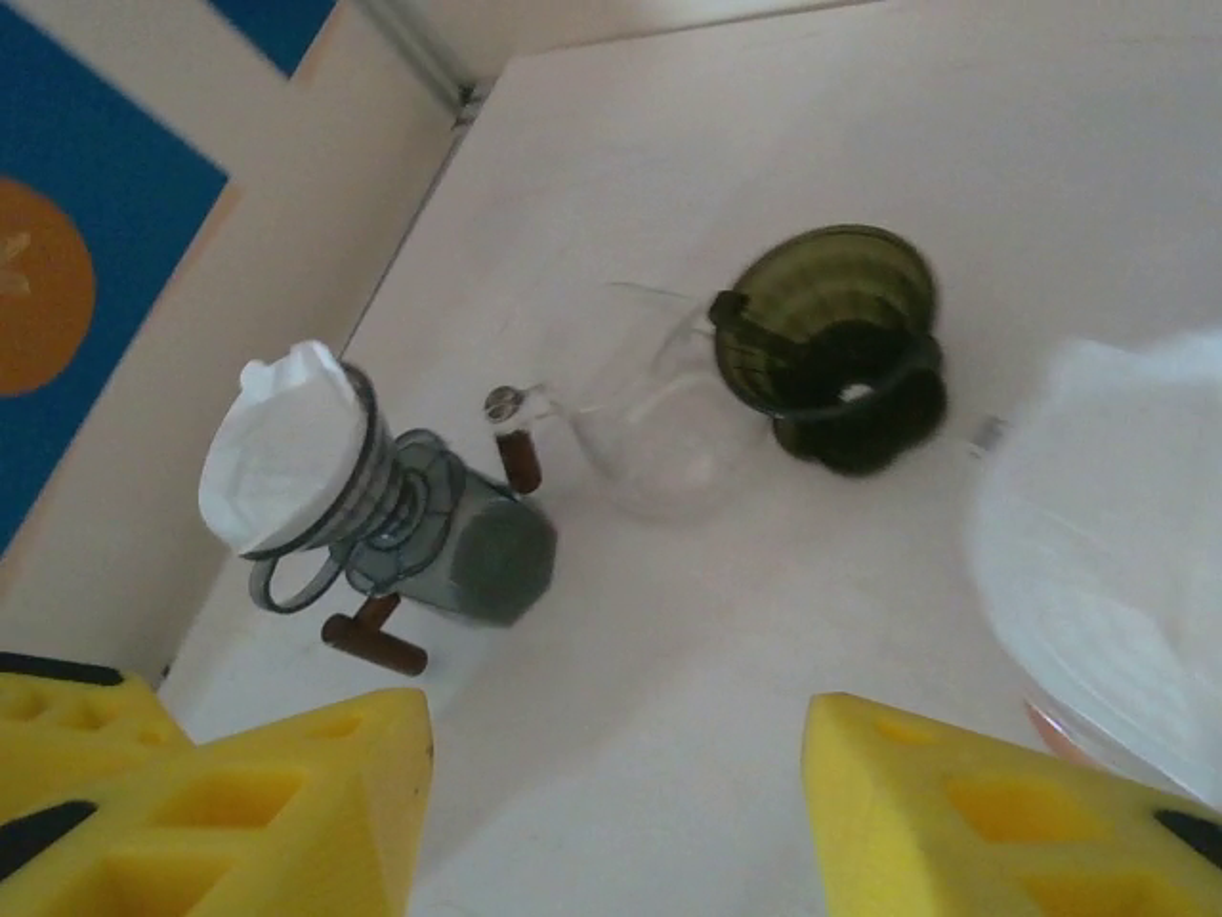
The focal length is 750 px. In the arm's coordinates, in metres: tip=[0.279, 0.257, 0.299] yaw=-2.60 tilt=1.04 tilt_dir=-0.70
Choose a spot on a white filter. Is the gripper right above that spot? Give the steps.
White filter: at (287, 447)
Going straight down, the gripper lands at: (942, 822)
Error right in the image ≈ -0.237 m
Error up in the image ≈ 0.155 m
Image right, in the arm's axes = (cos(yaw), sin(yaw)) = (cos(-2.60), sin(-2.60)) = (-0.857, -0.516)
Image up, in the arm's axes = (-sin(yaw), cos(yaw)) = (0.516, -0.857)
Move = error right * image right + error up * image up = -0.237 * (-0.857, -0.516) + 0.155 * (0.516, -0.857) = (0.283, -0.011) m
Target = tip + move = (0.279, 0.257) + (0.283, -0.011) = (0.562, 0.246) m
Length of the move = sqrt(0.283^2 + (-0.011)^2) = 0.283 m
Lined up (within 0.02 m)? 0.283 >= 0.02, so no
